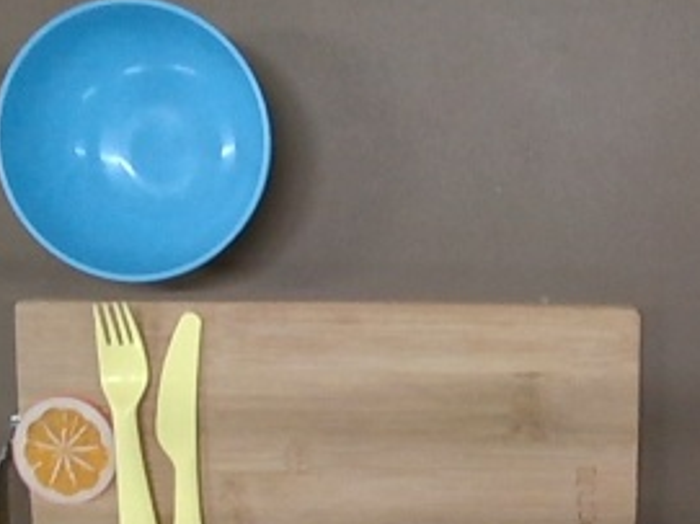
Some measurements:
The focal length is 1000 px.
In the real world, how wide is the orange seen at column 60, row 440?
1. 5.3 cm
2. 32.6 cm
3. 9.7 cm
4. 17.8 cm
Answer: 1
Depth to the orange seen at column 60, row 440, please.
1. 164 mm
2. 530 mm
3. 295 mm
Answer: 2
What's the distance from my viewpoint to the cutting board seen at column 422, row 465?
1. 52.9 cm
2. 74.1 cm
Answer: 1
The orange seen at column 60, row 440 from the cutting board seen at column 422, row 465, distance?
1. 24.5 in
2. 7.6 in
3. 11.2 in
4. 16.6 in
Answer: 2
